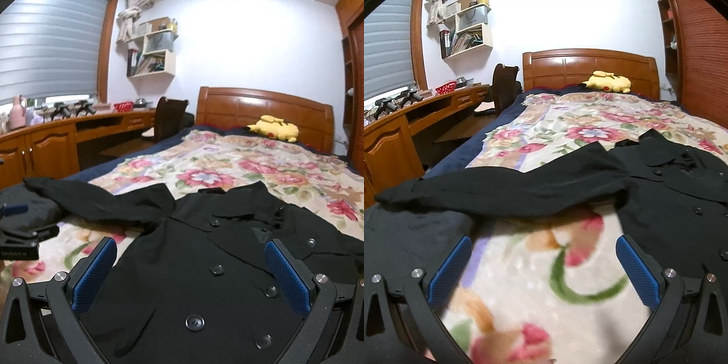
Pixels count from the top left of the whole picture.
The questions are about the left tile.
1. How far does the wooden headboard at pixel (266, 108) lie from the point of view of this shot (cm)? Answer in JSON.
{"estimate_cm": 151.2}
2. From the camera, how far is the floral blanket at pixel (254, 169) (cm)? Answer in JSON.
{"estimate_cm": 80.0}
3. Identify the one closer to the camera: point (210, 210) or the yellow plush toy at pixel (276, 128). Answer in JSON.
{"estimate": "point (210, 210)"}
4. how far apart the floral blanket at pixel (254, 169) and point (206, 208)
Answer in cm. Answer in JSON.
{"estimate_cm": 48.2}
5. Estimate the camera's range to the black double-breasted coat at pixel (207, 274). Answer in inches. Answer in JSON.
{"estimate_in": 10.0}
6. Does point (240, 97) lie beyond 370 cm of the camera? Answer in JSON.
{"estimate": false}
